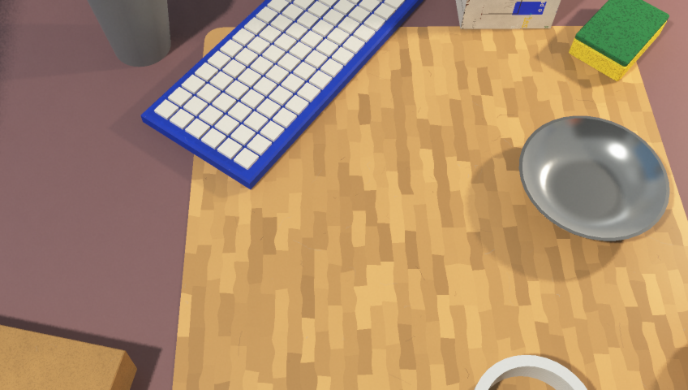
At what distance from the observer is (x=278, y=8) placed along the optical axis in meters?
0.754

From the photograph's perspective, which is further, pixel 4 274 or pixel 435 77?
pixel 435 77

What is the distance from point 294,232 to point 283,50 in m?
0.200

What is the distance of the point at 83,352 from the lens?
53.1 cm

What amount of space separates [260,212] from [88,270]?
0.498 ft

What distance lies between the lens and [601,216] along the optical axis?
647 mm

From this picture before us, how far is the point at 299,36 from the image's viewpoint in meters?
0.734

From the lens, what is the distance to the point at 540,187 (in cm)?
65.9

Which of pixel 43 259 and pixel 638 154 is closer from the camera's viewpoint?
pixel 43 259

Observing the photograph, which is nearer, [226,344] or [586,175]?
[226,344]

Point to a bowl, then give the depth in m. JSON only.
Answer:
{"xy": [594, 178], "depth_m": 0.669}

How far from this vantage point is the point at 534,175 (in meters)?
0.660

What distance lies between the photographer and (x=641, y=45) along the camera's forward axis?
72.5cm

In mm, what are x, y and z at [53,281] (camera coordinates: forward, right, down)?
(605, -240, 72)

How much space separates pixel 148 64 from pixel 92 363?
1.062ft

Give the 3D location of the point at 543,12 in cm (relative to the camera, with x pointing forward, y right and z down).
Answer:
(75.2, 20.6, -18.8)

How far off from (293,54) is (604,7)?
12.76 inches

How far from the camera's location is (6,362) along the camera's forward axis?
52.5 cm
